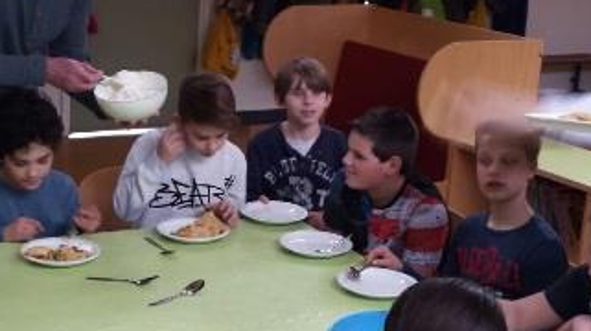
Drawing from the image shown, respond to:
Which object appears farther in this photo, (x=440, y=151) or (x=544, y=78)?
(x=544, y=78)

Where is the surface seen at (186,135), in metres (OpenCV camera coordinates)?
(-0.30, -0.08, 2.99)

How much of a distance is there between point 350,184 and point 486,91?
1.81 meters

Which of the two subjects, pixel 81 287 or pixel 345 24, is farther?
pixel 345 24

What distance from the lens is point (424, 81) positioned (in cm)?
436

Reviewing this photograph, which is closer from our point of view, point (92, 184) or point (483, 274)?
point (483, 274)

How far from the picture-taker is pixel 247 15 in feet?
22.0

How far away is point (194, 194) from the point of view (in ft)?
9.90

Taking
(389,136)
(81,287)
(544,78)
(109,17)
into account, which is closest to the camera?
(81,287)

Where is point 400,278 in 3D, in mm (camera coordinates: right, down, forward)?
(225, 244, 2336)

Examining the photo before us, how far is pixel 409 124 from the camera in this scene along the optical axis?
2802 mm

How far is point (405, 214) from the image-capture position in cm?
283

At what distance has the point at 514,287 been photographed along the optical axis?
2.48 metres

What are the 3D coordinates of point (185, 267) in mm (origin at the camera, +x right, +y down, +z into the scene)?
(-251, 232, 2436)

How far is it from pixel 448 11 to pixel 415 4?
11.8 inches

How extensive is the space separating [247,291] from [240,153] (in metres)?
0.91

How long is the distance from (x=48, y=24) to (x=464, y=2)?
16.4ft

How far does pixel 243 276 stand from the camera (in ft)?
7.83

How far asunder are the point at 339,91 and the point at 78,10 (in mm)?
2059

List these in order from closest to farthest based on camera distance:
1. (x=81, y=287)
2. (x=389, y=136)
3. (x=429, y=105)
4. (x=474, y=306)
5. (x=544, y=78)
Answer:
(x=474, y=306) < (x=81, y=287) < (x=389, y=136) < (x=429, y=105) < (x=544, y=78)

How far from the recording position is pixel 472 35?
4.60 metres

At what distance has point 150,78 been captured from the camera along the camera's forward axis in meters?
2.81

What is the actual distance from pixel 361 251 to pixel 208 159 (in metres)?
0.52
